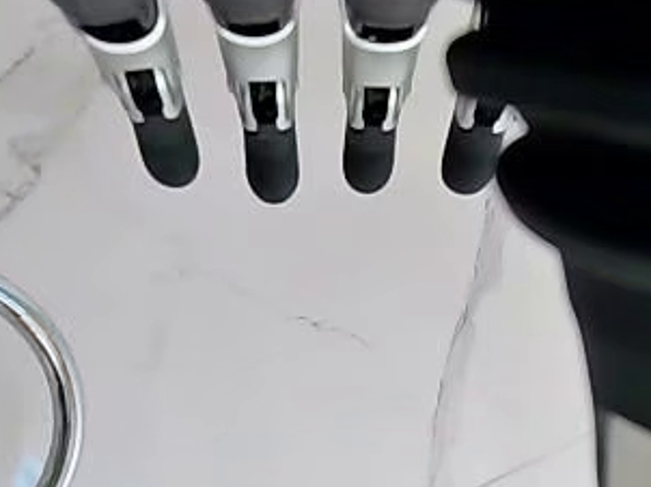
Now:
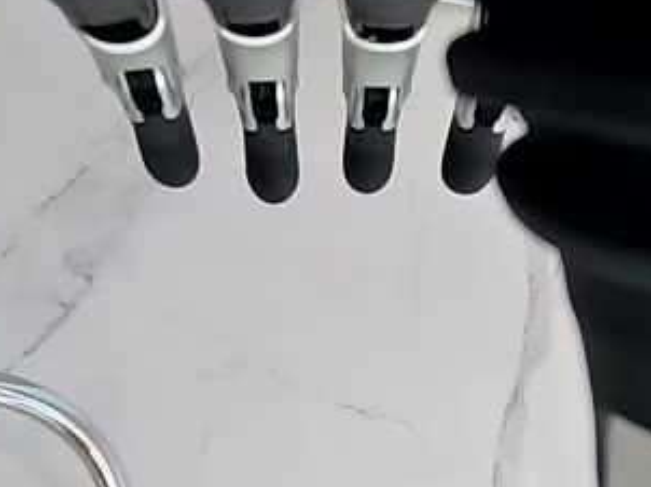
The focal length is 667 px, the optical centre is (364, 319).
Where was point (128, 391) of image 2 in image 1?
[77, 287]
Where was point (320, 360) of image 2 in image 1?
[274, 270]
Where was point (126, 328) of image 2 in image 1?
[75, 224]
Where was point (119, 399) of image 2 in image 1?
[68, 295]
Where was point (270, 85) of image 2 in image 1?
on the gripper
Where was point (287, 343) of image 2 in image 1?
[242, 251]
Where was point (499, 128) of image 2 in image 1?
on the gripper
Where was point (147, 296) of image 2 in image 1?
[98, 192]
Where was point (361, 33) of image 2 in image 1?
on the gripper
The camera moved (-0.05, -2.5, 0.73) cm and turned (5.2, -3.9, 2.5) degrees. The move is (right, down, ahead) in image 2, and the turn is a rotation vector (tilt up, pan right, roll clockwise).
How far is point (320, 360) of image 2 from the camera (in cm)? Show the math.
Same point in image 1: (274, 270)
Lens distortion: small
Corrected for the turn = (274, 270) rotated by (-5.2, 3.9, -2.5) degrees = (319, 334)
Shift in y = 334 - 360 = -26 px
Pixels from centre = 334 - 319 = 15 px
Depth = (focal length * move down - pixels from centre * move ahead) / shift = (667 * (-2.5) - 15 * 0.73) / (-26) = (-1667.5 - 10.95) / (-26) = -1678.45 / (-26) = 64.6 cm
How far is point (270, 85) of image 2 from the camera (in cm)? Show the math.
Same point in image 1: it moves with the camera, so can't triangulate
Depth ≈ 13.8 cm
